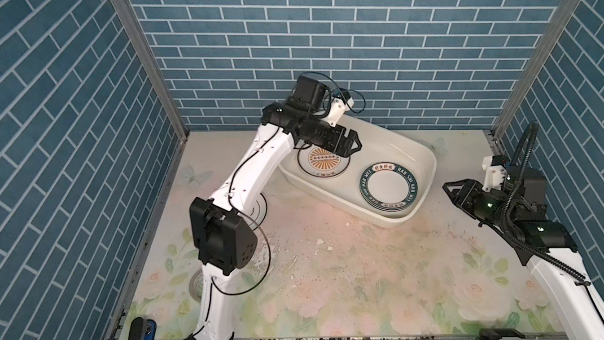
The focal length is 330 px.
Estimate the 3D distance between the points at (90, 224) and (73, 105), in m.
0.279
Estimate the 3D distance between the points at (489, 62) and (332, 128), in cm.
62.0
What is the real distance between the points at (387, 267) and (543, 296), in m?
0.406
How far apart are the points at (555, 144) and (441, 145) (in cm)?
34.9
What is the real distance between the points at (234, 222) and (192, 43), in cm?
70.5
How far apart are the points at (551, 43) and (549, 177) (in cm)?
40.0
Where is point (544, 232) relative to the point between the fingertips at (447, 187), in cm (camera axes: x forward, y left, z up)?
-25.0, -7.0, -5.3
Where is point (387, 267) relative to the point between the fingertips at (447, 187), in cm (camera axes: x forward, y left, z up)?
11.7, 12.2, -22.8
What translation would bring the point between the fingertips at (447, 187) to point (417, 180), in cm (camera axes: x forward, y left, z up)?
28.9, -0.6, 0.0
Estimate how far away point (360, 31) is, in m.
0.964
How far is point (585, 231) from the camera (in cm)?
85.0
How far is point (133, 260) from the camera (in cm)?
96.1
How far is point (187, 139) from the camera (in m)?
1.229
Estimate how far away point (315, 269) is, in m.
0.908
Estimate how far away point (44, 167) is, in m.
0.654
